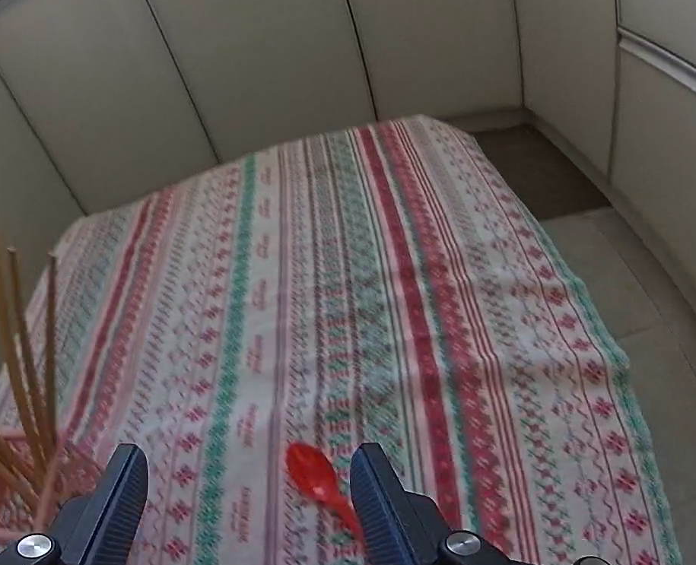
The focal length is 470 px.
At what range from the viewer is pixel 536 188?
0.993 metres

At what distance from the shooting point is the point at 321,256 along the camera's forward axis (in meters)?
0.455

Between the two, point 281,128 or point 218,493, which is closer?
point 218,493

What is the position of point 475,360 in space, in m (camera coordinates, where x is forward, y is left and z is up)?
(0.328, -0.094, -0.054)

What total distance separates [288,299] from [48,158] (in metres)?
0.933

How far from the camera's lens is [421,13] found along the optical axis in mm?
920

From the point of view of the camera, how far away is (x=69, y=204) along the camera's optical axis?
40.77 inches

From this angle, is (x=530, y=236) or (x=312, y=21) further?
(x=312, y=21)

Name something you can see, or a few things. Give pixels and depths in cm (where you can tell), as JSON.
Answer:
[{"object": "chopsticks", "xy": [15, 354]}, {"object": "red spoon", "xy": [318, 483], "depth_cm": 28.1}, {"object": "basket", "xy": [70, 476], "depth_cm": 22.6}]

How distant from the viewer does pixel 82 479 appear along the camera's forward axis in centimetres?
23.7

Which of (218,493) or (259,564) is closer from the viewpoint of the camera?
(259,564)

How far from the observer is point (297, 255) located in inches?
18.19

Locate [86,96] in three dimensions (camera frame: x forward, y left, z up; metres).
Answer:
(0.897, 0.575, 0.454)

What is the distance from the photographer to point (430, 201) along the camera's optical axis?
0.485 m

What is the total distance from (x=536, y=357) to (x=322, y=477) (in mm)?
174

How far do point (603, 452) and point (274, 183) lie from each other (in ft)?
1.521

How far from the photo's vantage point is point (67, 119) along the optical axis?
0.923 meters

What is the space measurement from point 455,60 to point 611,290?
62.2 cm
